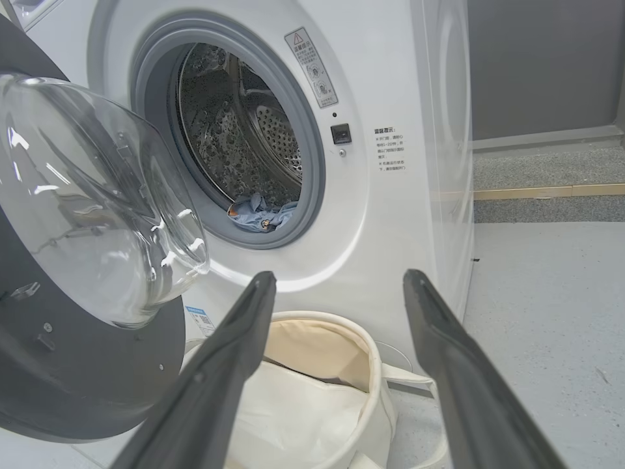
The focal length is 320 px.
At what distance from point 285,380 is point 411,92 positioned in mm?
492

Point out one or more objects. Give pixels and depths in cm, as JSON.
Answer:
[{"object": "raised kerb", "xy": [609, 189], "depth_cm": 76.7}]

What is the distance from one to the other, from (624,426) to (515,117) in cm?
95.0

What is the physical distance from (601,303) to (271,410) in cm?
69.6

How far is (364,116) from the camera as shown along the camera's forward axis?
332 mm

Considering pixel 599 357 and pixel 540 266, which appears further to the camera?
pixel 540 266

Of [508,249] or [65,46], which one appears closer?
[65,46]

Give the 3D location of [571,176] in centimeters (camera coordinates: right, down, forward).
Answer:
(73.0, -16.3, 84.0)

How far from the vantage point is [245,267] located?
60.8 centimetres

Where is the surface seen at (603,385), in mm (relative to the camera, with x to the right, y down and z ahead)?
(491, 256, 490)

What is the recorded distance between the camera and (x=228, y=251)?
0.61m

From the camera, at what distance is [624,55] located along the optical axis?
0.84 m

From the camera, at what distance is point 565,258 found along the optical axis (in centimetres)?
75.2

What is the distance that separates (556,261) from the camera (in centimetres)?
74.8

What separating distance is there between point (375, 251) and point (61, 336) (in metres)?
0.33

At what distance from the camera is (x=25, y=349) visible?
225 millimetres

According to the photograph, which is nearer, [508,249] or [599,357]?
[599,357]

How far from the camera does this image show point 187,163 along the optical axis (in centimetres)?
60.3
